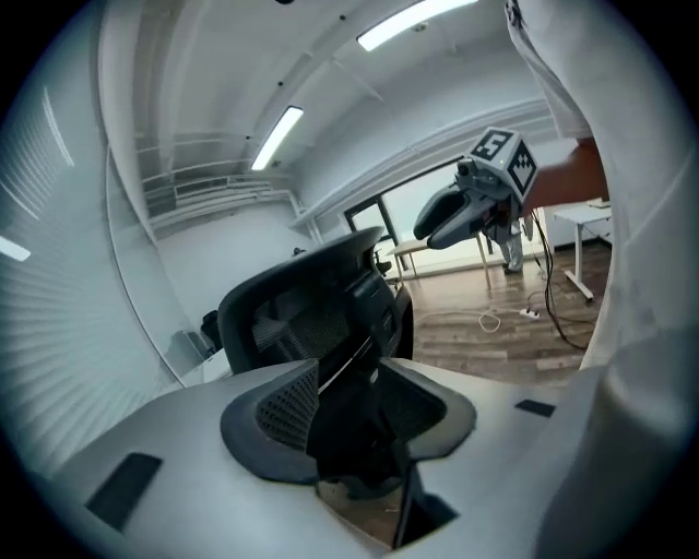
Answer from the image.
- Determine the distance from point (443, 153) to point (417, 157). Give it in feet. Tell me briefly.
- Around 1.5ft, point to point.
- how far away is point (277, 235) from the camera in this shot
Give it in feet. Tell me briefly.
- Looks like 11.2ft.
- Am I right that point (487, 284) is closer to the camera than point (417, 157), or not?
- Yes.
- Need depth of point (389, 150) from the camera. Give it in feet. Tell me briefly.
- 7.7ft from the camera.
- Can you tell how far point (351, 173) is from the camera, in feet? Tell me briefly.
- It's about 9.3ft away.
